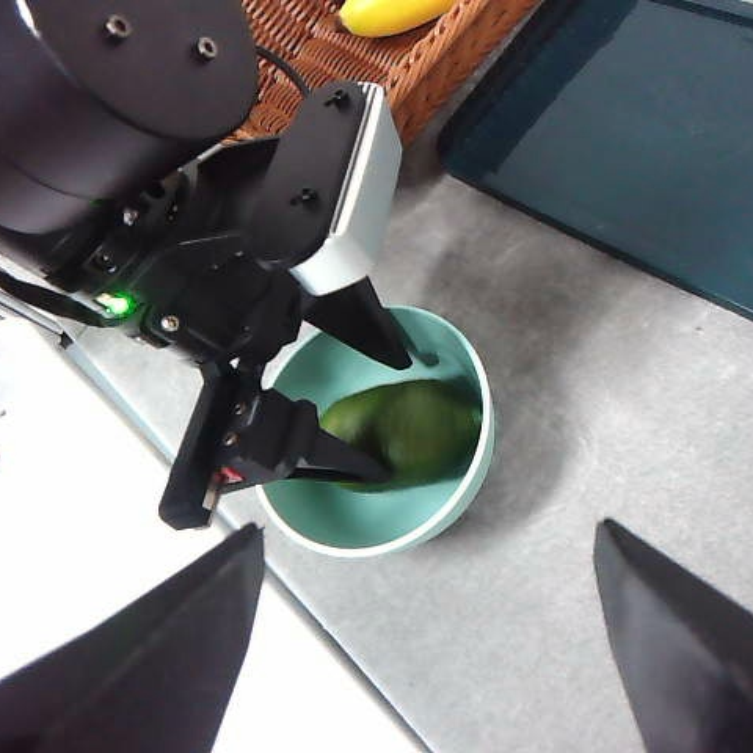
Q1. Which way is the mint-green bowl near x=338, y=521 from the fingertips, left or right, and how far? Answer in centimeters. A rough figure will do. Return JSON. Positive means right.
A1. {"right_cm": -4}

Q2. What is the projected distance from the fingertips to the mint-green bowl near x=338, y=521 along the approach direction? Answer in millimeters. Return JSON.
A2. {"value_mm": 185}

